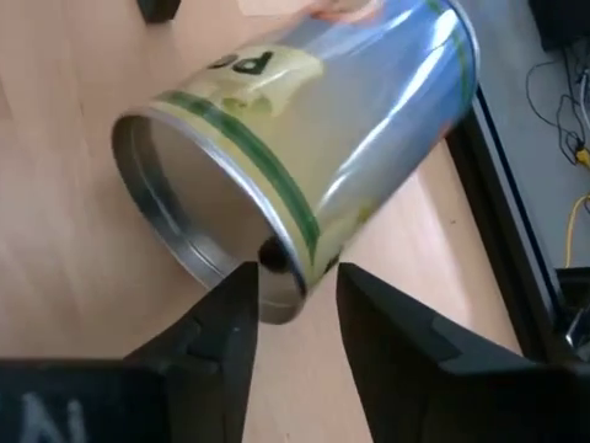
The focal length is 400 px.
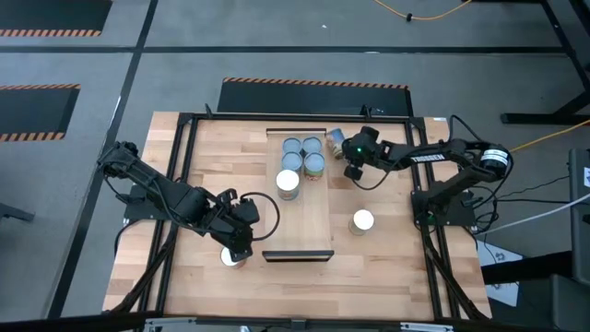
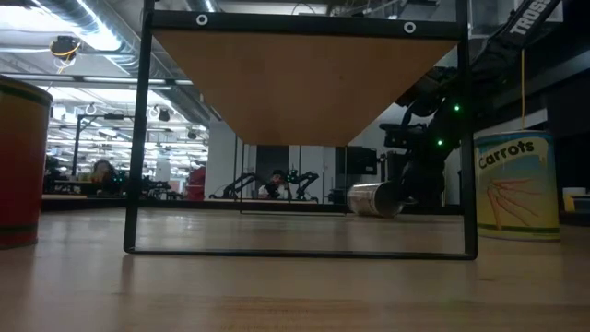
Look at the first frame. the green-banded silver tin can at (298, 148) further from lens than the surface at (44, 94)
no
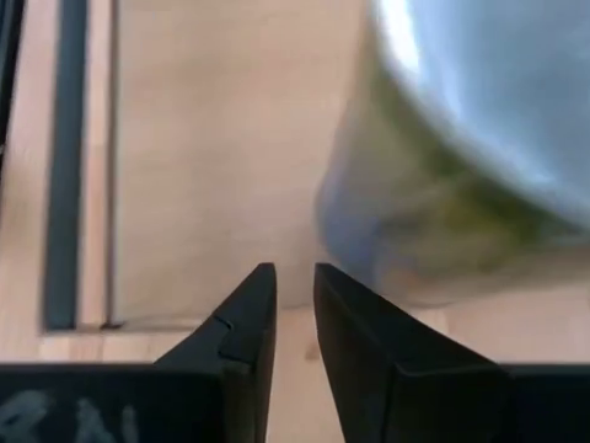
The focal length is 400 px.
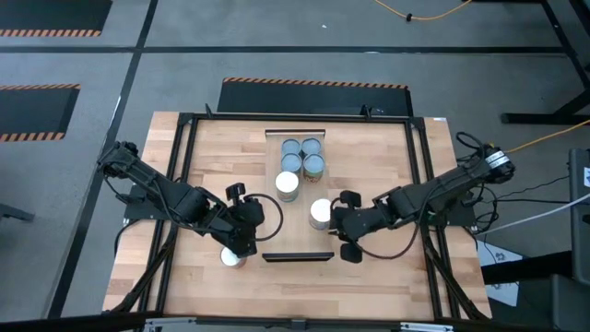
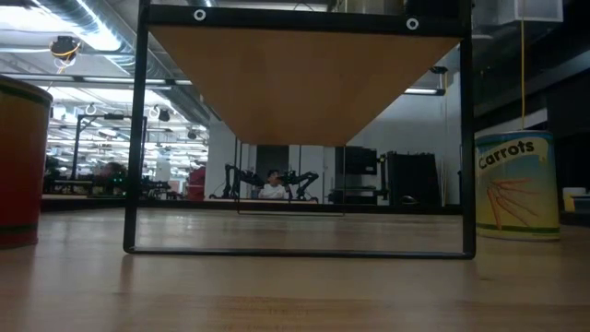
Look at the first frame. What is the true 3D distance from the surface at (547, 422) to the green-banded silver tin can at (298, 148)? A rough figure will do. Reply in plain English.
The vector from the surface at (547, 422) to the green-banded silver tin can at (298, 148) has a length of 64 mm.
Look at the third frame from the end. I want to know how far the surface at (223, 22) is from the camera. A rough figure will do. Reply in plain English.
Seen from the camera, the surface at (223, 22) lies at a depth of 161 mm.
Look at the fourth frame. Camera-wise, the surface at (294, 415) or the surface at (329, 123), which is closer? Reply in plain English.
Of the surface at (294, 415) and the surface at (329, 123), the camera is closer to the surface at (329, 123).
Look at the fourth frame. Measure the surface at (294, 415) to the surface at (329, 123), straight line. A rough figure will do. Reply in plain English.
Straight-line distance, the surface at (294, 415) to the surface at (329, 123): 193 mm.
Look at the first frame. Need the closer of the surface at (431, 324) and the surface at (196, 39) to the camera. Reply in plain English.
When the surface at (431, 324) and the surface at (196, 39) are compared by distance to the camera, the closer is the surface at (431, 324).
